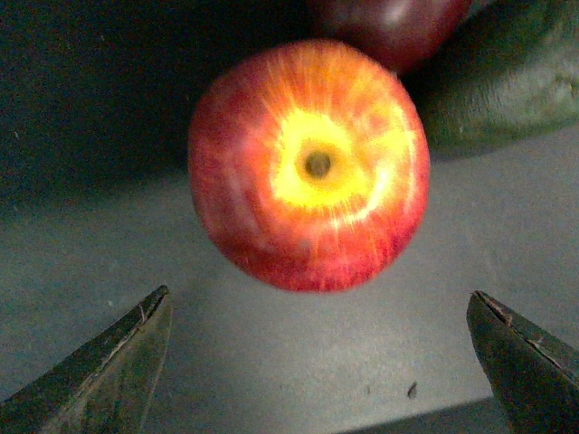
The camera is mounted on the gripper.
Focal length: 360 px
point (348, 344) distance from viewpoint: 6 inches
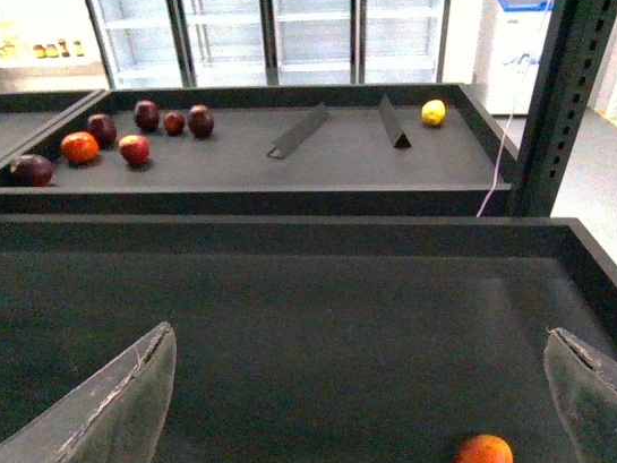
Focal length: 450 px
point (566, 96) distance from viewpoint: 24 inches
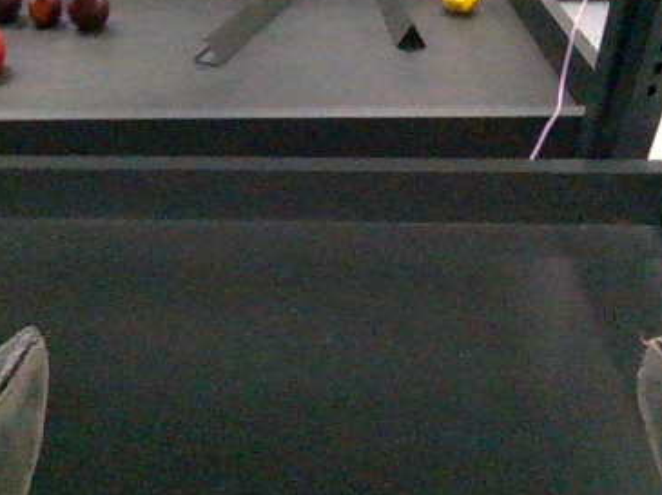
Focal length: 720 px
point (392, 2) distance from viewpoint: 50 inches
